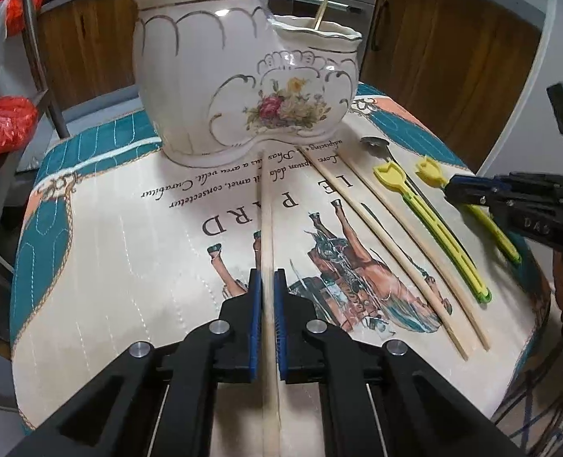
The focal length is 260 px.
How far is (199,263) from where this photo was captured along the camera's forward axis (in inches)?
5.15

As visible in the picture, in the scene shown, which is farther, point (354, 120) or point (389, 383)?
point (354, 120)

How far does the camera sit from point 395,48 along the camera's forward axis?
0.453 m

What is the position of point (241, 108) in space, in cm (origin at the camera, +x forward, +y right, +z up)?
(14.0, -2.3, 7.2)

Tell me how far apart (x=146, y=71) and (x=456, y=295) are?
0.231 metres

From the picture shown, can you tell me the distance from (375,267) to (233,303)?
0.289ft

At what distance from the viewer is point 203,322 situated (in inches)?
4.42

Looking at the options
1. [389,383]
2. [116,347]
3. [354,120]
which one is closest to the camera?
[389,383]

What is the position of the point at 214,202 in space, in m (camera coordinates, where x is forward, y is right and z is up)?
(0.156, -0.042, 0.017)

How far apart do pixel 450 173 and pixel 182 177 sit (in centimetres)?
24.7

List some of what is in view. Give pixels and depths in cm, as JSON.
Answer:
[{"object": "wooden chopstick", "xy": [268, 235], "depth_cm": 14.6}, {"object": "white ceramic double-pot holder", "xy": [227, 70], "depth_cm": 11.4}, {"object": "printed cloth", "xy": [123, 235], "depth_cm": 13.2}]

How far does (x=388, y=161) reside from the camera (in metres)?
0.206

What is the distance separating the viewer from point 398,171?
0.192 meters

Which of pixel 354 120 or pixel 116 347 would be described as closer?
pixel 116 347

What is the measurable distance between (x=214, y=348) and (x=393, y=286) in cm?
10.8

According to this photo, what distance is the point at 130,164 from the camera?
166mm

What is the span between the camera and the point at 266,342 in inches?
4.37

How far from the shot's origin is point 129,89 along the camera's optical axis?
1.131m
